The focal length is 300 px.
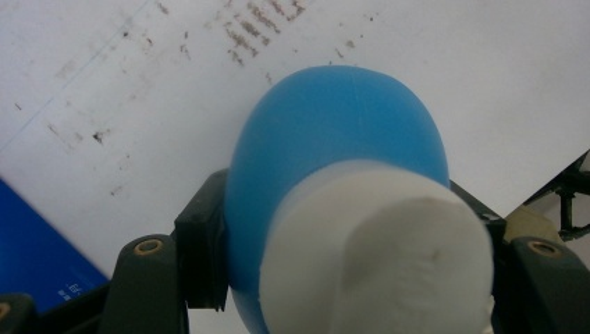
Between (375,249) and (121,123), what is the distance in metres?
0.222

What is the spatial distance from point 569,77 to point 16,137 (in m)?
0.412

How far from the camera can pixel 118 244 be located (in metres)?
0.233

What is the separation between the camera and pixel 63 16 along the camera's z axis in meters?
0.207

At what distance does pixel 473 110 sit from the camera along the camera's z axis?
22.7 cm

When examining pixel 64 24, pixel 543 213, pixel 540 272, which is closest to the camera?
pixel 540 272

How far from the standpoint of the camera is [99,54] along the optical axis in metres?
0.212

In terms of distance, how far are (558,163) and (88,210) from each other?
1.203 ft

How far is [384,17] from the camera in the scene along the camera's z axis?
21.5 centimetres

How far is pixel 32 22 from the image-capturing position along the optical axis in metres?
0.207

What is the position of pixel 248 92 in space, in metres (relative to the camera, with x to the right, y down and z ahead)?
(-0.034, -0.054, 0.219)

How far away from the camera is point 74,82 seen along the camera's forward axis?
0.214 meters

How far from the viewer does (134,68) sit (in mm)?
214

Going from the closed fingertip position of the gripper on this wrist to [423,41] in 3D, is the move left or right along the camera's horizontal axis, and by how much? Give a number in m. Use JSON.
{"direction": "right", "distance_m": 0.084}

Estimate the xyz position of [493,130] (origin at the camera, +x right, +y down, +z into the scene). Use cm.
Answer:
(15.2, -2.9, 23.0)

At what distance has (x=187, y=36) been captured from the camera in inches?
8.35

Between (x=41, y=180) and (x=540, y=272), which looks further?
(x=41, y=180)

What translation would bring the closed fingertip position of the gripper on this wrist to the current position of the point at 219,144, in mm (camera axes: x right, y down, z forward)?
(-66, -25, 111)

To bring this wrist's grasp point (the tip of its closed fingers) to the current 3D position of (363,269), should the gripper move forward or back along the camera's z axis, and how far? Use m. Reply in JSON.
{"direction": "back", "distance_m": 0.059}

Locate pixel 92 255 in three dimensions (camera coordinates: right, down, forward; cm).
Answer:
(-15.8, 6.9, 23.3)

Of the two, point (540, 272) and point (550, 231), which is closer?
point (540, 272)

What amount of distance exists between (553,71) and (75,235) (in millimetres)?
383

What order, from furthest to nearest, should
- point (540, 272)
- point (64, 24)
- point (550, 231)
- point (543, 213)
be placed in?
point (543, 213)
point (550, 231)
point (64, 24)
point (540, 272)

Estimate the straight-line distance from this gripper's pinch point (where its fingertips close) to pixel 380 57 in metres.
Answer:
0.146

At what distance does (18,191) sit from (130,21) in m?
0.151

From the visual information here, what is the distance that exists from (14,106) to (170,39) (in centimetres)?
12.2

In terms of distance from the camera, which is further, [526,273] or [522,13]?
[522,13]
